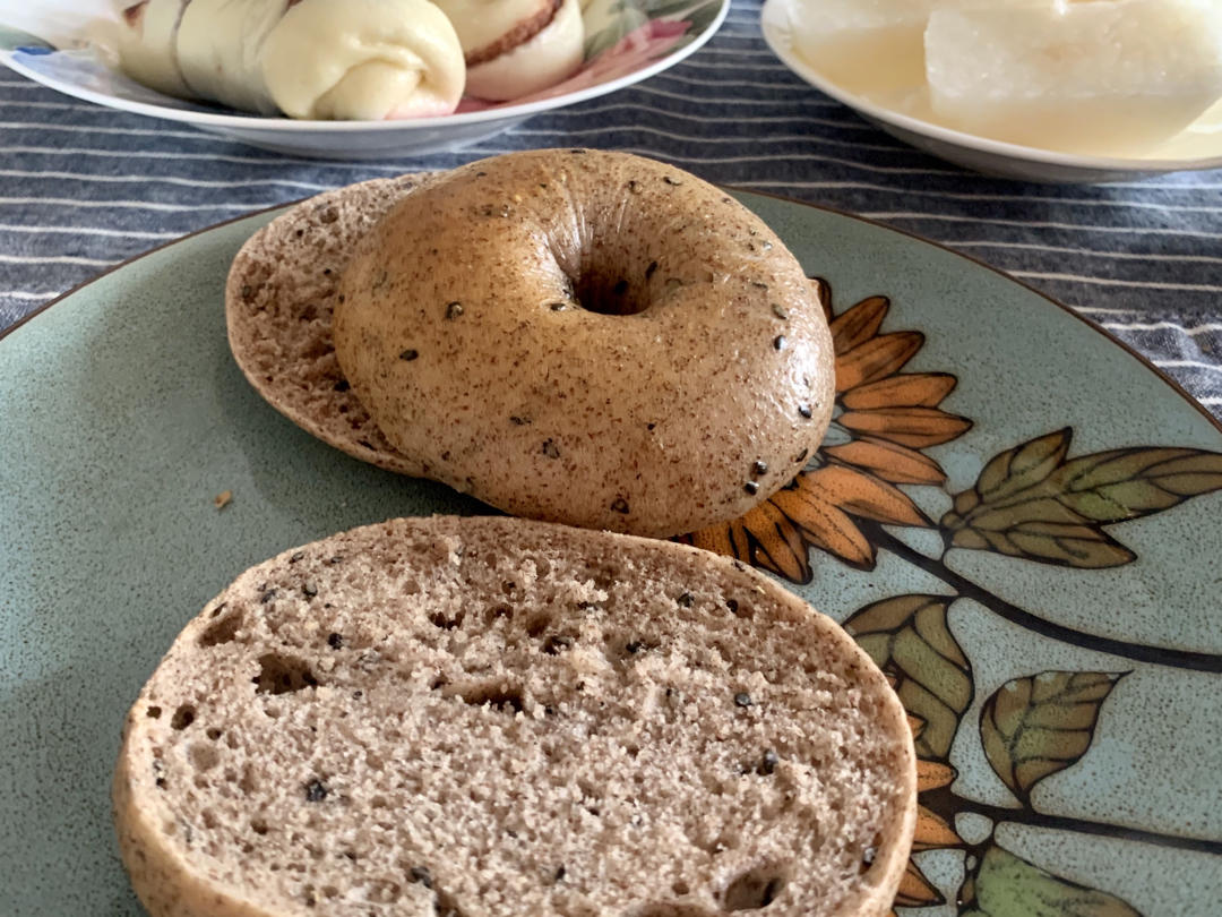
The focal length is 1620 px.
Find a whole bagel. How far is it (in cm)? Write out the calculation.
Pixel: (586, 344)
Endpoints: (341, 285), (828, 399)
Span in pixels = √((828 - 341)² + (399 - 285)²) = 500 px
True span ≈ 9.5 cm
Depth = focal length × true span / span in pixels = 1620 × 9.5 / 500 = 30.8 cm
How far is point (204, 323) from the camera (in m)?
0.353
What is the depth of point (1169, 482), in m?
0.322
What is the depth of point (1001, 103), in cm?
40.0
